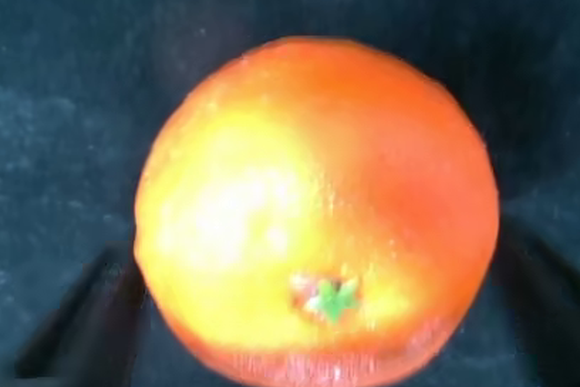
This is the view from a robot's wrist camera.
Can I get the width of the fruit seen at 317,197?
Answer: 6.6 centimeters
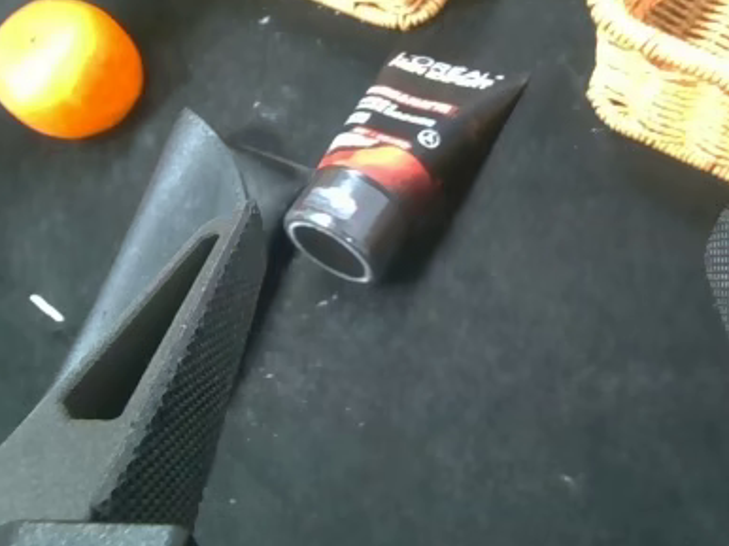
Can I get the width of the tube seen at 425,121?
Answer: 5.2 centimeters
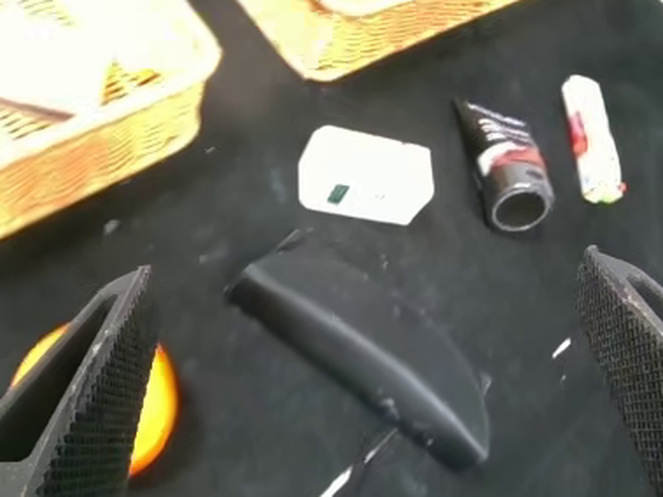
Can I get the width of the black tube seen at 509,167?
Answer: 5.1 centimeters
